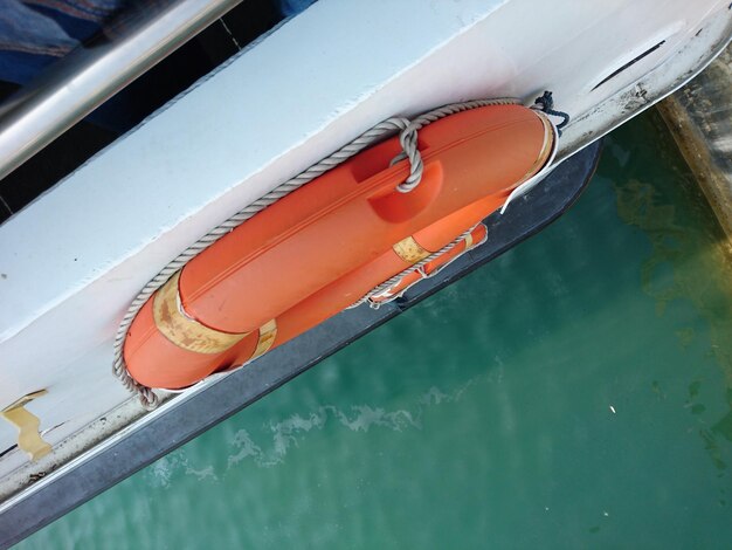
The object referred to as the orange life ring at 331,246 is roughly 71.0 centimetres long.
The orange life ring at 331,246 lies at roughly 116.6 centimetres from the camera.
